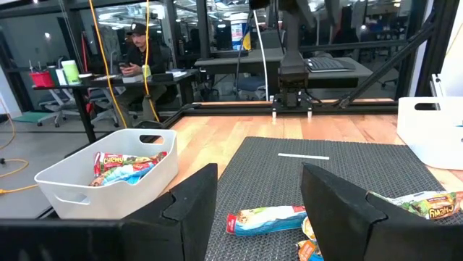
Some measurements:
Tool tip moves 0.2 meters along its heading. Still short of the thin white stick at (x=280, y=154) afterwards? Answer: yes
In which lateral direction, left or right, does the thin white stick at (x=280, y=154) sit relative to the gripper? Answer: right
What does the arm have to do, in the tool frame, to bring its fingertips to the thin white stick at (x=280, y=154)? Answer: right: 0.090 meters, then down: 0.164 meters, then forward: 0.369 meters
